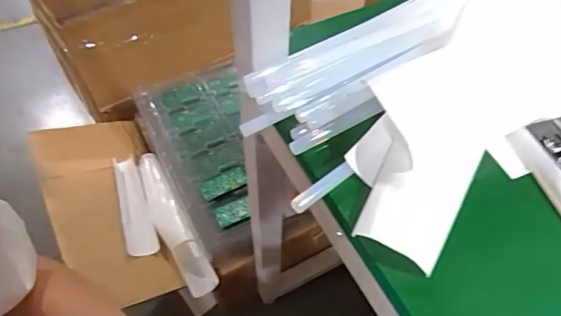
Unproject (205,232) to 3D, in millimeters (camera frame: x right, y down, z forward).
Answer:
(-141, 140, 813)

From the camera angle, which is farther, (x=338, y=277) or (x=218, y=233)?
(x=338, y=277)

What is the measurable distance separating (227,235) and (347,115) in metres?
0.505

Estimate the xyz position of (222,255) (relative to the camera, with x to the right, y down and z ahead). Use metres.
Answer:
(-0.113, 0.190, 0.831)

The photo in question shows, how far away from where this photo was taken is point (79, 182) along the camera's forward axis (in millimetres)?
896

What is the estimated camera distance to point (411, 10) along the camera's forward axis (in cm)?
43.6

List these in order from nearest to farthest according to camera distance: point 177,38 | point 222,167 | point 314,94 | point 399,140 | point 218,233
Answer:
point 399,140 < point 314,94 < point 218,233 < point 222,167 < point 177,38

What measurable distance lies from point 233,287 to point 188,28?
2.214 feet

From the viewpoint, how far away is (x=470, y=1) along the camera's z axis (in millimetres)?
459

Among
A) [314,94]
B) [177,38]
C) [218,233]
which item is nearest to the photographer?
[314,94]

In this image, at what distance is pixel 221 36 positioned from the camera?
1.177m

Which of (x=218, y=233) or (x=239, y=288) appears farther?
(x=239, y=288)

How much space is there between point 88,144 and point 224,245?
0.401 metres

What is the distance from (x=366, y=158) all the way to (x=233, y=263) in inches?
23.06

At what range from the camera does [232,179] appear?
879 mm

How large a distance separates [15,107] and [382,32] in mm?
1362

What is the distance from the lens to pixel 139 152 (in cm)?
100.3

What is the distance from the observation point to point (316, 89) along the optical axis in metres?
0.370

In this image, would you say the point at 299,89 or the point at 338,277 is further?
the point at 338,277

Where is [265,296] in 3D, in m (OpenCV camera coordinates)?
(-0.036, 0.334, 1.033)

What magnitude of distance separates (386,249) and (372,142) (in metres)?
0.088

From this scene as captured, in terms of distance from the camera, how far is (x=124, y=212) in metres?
0.904

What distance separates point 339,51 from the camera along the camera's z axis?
0.387 metres
